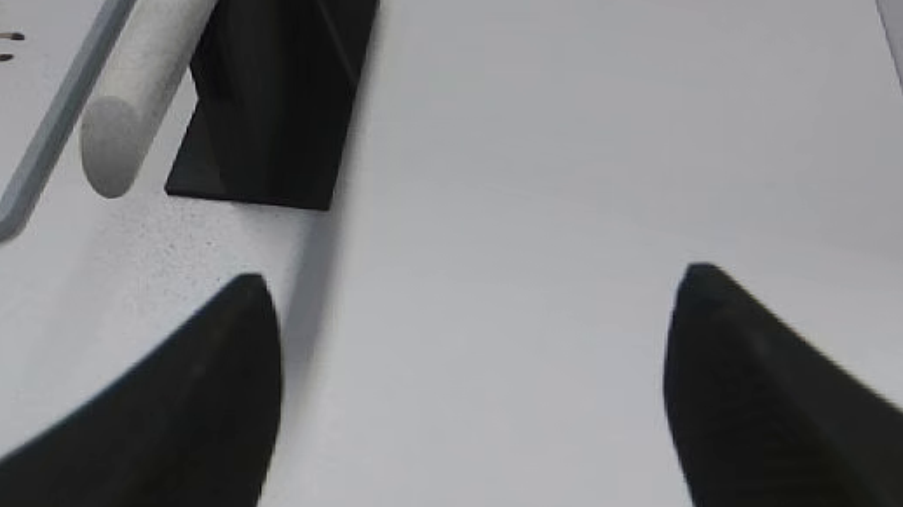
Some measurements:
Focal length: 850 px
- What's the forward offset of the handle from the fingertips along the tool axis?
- 16.5 centimetres
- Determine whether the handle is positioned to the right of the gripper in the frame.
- No
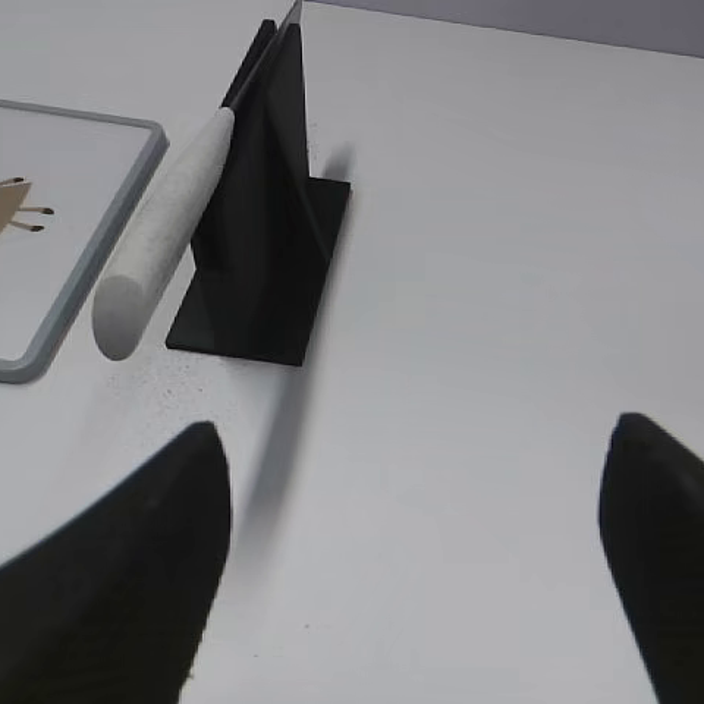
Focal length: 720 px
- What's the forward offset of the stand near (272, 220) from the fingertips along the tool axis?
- 29.6 centimetres
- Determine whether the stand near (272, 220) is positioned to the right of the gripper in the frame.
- No
